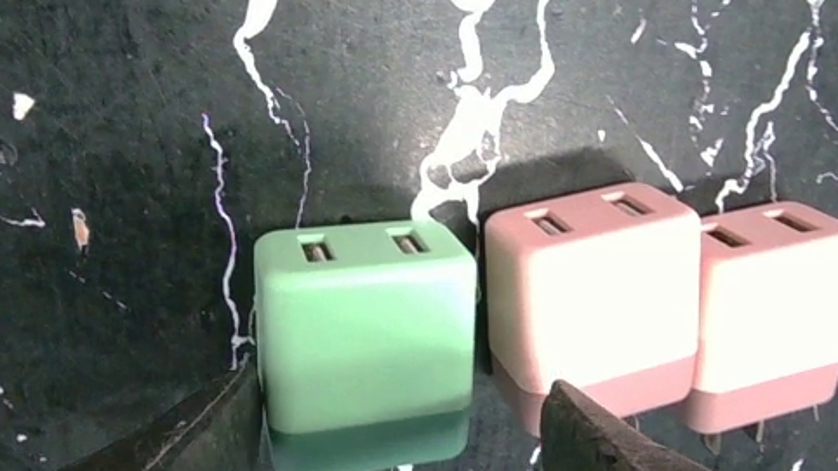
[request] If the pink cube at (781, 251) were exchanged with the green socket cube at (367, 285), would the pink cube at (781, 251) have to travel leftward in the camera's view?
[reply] yes
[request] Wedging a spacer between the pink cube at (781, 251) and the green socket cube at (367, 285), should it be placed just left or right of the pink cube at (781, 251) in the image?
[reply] left
